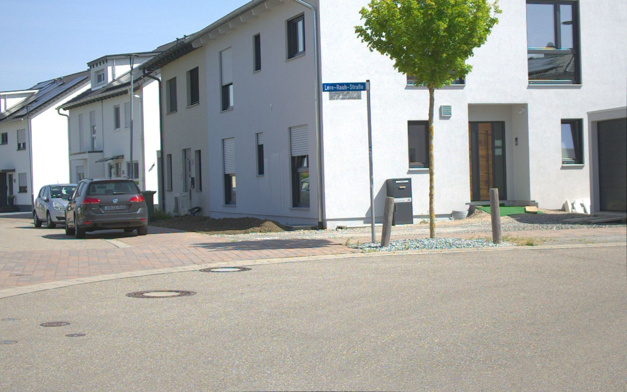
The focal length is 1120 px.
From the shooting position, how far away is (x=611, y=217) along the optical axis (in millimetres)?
25607

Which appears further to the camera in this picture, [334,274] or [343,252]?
[343,252]

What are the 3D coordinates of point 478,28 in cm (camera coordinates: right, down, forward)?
(291, -283, 1946)

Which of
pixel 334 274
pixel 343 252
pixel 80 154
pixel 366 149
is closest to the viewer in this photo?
pixel 334 274

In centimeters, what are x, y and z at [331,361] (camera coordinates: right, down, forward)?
(16, 133, 884)

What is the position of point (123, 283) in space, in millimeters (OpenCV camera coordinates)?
(-2484, 1208, 14829)

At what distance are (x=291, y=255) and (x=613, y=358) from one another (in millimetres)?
9878

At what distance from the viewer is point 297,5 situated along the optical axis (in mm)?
29211

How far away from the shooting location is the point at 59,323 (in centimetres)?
1121

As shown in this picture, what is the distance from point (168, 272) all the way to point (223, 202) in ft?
69.4

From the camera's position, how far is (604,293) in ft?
43.2

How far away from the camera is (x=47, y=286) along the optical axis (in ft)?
47.7

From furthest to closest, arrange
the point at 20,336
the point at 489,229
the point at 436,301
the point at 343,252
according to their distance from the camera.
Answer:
the point at 489,229
the point at 343,252
the point at 436,301
the point at 20,336

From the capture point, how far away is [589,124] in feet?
96.2

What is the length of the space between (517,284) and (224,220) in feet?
61.4

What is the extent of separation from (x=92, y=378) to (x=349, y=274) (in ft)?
25.5

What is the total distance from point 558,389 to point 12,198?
7013cm

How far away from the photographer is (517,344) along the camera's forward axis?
973 centimetres

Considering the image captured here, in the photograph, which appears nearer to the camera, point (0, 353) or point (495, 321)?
point (0, 353)

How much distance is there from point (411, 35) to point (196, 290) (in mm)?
7277

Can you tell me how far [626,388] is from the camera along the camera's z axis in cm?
791

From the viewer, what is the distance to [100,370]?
858 centimetres

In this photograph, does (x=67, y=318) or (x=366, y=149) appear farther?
(x=366, y=149)
